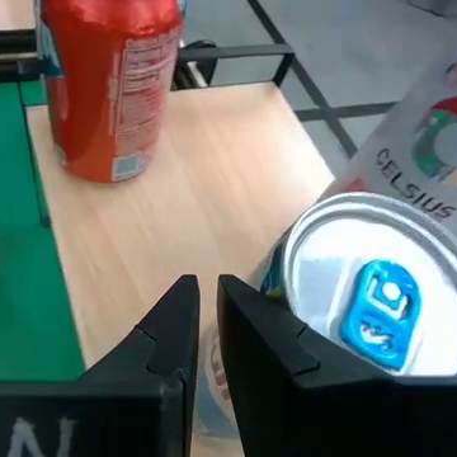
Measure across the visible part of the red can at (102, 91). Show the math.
Physical size: about 6.0 cm
Endpoints: (47, 91), (168, 91)
Apparent size = 168 - 47 = 121 px
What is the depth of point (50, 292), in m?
0.363
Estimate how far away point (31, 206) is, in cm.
40.4
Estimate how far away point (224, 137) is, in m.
0.293
